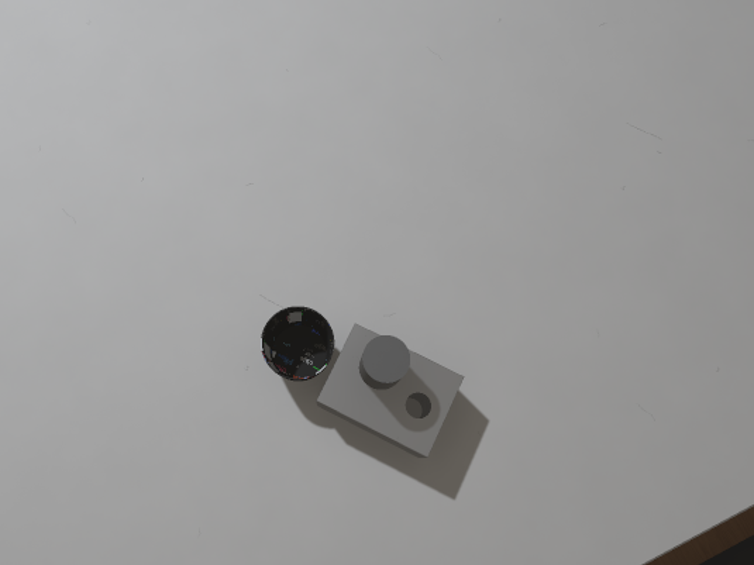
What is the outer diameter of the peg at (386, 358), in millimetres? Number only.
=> 36
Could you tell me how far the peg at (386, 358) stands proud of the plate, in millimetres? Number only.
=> 56
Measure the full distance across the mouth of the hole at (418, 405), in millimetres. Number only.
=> 21
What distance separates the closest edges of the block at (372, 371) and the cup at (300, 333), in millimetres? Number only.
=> 5
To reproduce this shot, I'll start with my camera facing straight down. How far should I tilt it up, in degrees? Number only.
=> 14
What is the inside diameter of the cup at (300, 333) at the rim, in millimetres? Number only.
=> 59
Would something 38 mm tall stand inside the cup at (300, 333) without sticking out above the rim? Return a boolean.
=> True
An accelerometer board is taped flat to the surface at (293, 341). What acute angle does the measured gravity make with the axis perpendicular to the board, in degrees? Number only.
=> 0
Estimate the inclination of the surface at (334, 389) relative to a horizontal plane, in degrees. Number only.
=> 0
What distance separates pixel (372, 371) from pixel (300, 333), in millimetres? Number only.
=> 129
